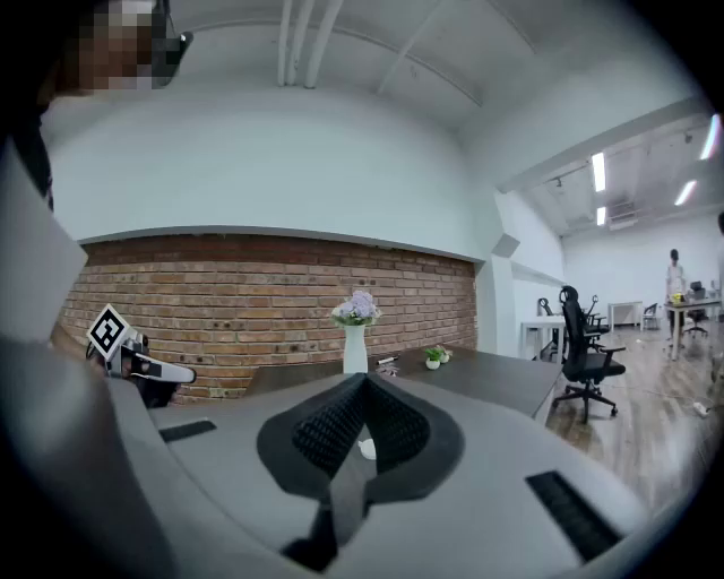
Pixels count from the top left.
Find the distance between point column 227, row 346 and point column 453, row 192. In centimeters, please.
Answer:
193.3
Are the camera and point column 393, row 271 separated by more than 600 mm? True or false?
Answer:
true
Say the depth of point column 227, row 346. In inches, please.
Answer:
27.4
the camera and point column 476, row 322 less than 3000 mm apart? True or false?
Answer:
true
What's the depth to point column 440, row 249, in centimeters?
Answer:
112.2
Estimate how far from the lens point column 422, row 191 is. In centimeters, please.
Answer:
112.6
